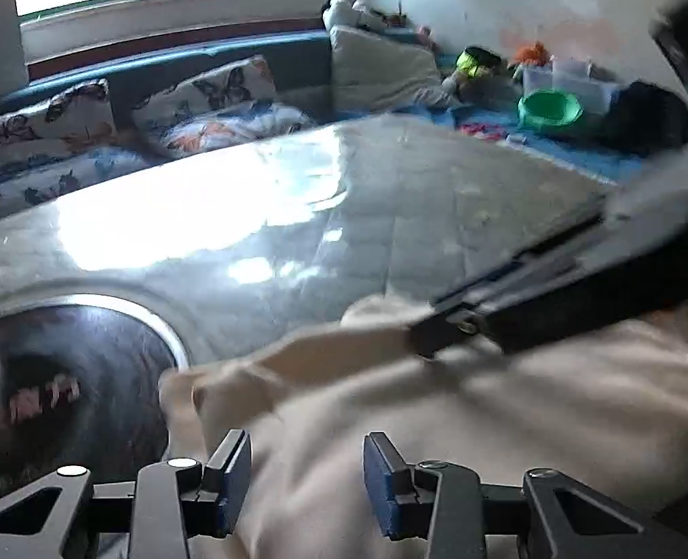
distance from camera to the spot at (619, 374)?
0.22 metres or so.
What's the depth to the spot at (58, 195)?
That's 1.35 metres.
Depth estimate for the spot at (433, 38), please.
I'd estimate 2.60 metres.
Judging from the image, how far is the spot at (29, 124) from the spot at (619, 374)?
Roughly 1.78 metres.
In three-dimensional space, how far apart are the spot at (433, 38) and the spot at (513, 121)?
My estimate is 0.96 metres.
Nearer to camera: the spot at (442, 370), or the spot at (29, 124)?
The spot at (442, 370) is closer.
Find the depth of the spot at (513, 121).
About 1.97 metres.
